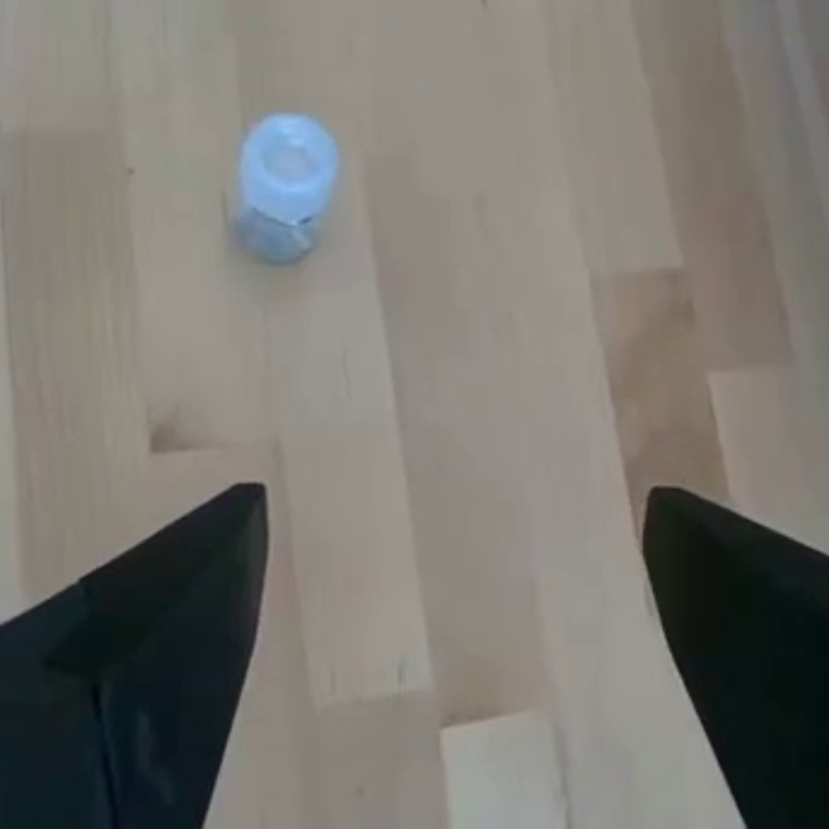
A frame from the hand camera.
Operator: need width of the small whitish medicine bottle
a) 31 mm b) 8 mm c) 15 mm
Robot: a
Operator: How far off is the small whitish medicine bottle from whoever took this picture?
a) 261 mm b) 423 mm c) 162 mm d) 684 mm
Robot: a
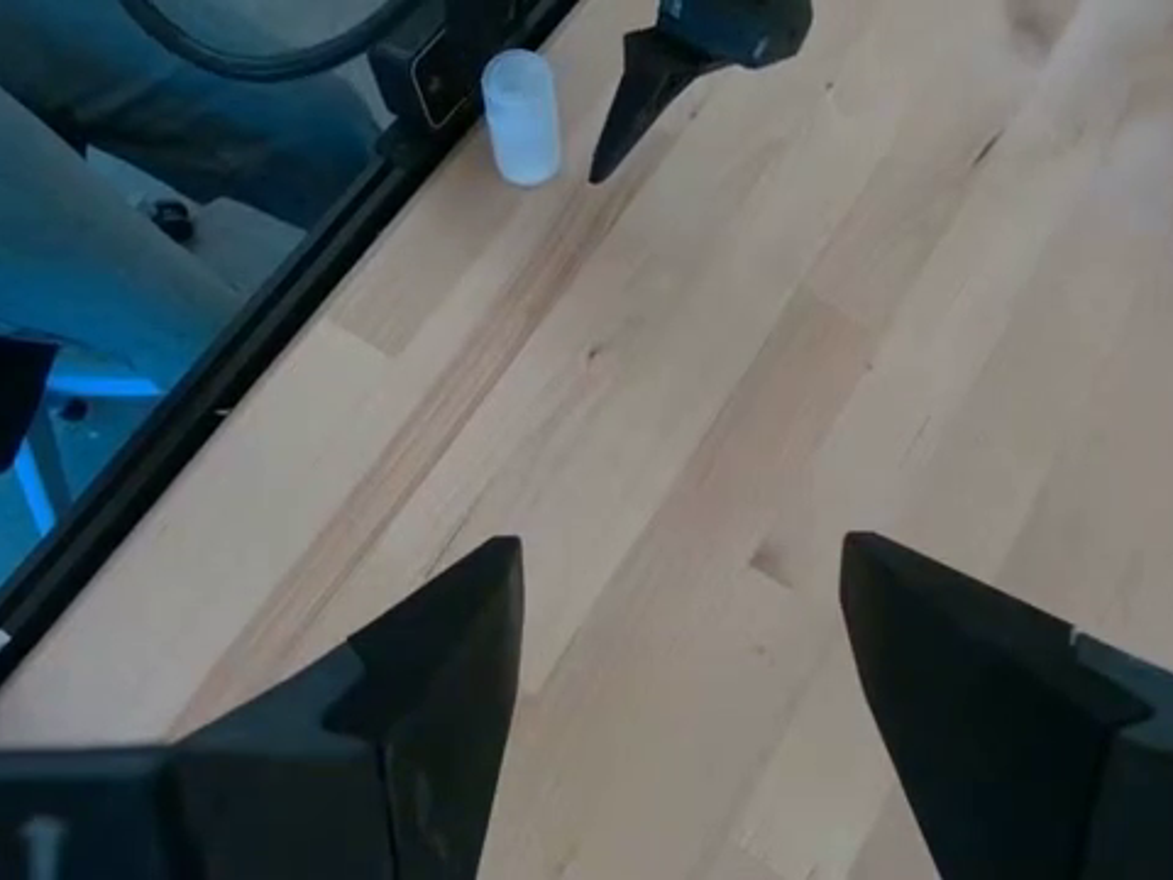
Operator: need width of the white bottle
a) 151 mm b) 69 mm c) 31 mm
Robot: c
Operator: How far off is the white bottle from whoever took this picture?
a) 354 mm b) 194 mm
Robot: a
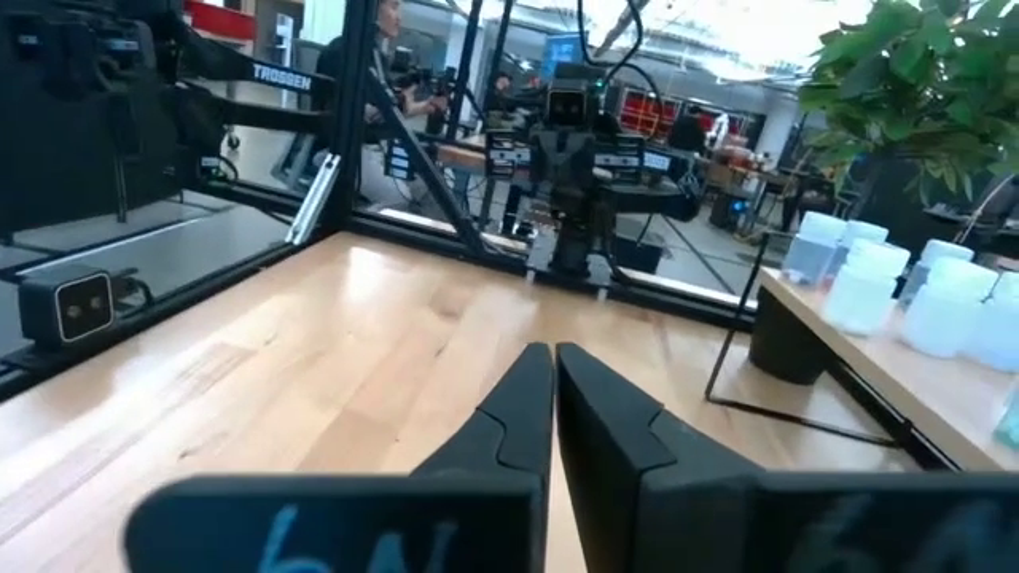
Operator: How far off is the white bottle at (943, 312) from whoever took this picture?
a) 1600 mm b) 730 mm c) 3505 mm d) 333 mm
Robot: d
